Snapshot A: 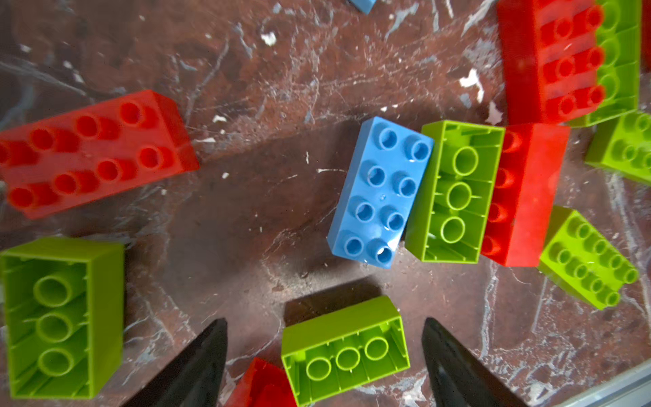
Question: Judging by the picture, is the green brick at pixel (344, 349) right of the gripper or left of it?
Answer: right

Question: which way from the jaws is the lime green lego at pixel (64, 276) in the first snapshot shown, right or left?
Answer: left

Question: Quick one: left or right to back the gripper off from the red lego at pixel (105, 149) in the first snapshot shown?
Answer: right

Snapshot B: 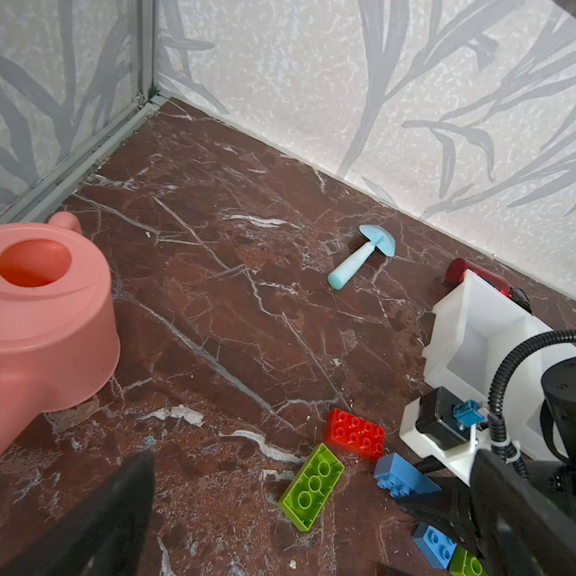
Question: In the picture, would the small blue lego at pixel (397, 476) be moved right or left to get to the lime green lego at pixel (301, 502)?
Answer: left

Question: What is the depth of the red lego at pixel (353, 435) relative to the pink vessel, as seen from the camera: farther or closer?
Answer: farther

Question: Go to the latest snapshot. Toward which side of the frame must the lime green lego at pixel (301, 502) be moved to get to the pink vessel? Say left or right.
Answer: left

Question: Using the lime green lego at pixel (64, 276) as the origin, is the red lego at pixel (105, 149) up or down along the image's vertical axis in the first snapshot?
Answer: up

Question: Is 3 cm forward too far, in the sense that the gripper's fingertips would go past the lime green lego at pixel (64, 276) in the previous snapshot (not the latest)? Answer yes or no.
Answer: yes

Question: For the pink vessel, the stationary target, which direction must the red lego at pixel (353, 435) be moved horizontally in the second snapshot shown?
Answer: left

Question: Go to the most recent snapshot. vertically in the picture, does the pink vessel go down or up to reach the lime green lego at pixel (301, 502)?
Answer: down

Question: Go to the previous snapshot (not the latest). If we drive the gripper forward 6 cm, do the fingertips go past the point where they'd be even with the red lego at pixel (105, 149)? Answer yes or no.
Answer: yes

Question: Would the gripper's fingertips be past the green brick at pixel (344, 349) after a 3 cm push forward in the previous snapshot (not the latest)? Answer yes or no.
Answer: yes

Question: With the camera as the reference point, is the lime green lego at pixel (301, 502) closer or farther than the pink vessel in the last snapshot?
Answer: farther

